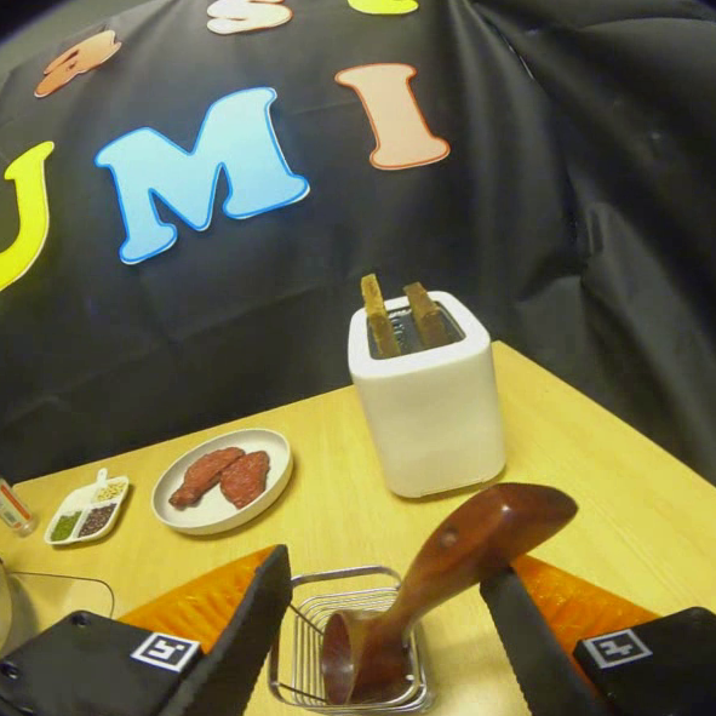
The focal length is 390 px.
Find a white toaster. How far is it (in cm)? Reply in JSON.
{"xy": [429, 401], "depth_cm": 30.2}
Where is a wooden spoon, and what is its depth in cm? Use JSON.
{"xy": [442, 577], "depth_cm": 10.7}
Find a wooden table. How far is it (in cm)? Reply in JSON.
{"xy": [671, 515], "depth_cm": 24.3}
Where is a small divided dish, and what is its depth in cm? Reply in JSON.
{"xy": [89, 510], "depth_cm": 43.8}
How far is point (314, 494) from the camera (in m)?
0.40
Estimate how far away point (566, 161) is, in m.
0.64
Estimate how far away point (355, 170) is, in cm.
62.3
